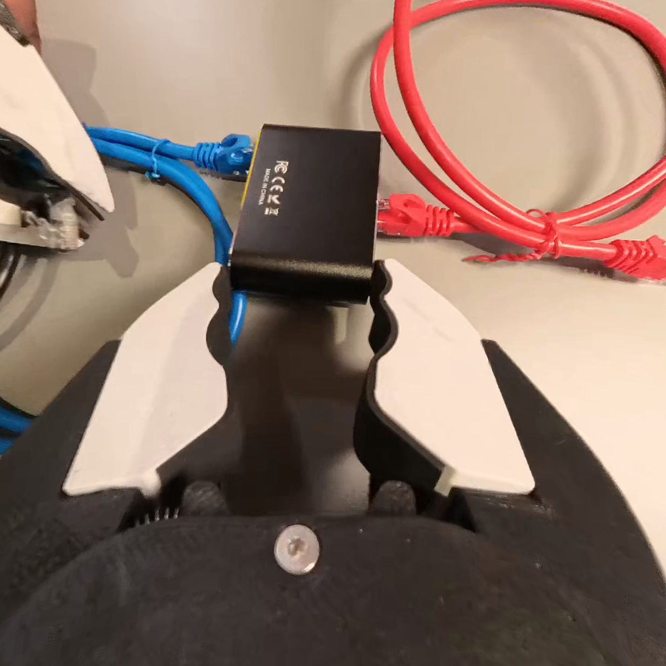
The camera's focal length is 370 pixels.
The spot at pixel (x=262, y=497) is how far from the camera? 14.5 cm.
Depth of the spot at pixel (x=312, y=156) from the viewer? 13.9 cm.
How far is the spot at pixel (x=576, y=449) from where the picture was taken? 7.3 cm.
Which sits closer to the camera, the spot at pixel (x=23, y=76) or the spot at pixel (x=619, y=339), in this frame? The spot at pixel (x=23, y=76).
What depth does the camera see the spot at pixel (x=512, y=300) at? 15.7 cm.
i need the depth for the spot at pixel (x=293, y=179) 13.5 cm.
